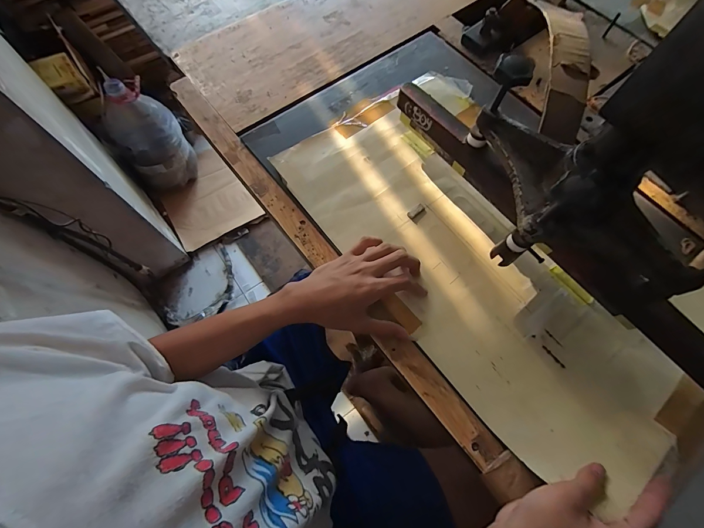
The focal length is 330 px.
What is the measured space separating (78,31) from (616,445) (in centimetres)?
178.3

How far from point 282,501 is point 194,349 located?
20.5 centimetres

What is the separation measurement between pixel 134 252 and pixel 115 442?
1039mm

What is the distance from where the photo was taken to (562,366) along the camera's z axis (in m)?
0.38

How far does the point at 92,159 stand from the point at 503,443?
3.849 ft

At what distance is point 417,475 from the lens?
1.600 feet

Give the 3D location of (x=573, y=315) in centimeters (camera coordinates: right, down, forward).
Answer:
(27.0, 6.3, 40.5)

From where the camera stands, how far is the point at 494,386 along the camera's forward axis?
0.38 m

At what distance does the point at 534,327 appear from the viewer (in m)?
0.40

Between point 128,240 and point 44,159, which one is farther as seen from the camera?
point 128,240

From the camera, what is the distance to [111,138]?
1193 millimetres

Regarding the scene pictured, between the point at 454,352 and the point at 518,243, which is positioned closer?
the point at 518,243

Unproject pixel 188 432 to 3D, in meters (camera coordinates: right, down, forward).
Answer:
(-0.124, 0.128, 0.252)

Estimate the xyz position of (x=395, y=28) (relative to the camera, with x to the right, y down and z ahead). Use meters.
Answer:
(0.078, -0.422, 0.596)

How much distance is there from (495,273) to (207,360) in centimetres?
37.8

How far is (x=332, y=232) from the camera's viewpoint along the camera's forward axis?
439mm

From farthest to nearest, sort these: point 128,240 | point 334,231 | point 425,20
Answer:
point 128,240 > point 425,20 > point 334,231

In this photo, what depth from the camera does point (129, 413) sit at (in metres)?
0.24

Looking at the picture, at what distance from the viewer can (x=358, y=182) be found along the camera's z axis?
46.8 centimetres

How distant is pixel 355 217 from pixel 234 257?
1026mm

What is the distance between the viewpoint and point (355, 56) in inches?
22.34

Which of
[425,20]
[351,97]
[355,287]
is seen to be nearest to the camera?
[355,287]

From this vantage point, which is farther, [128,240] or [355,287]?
[128,240]
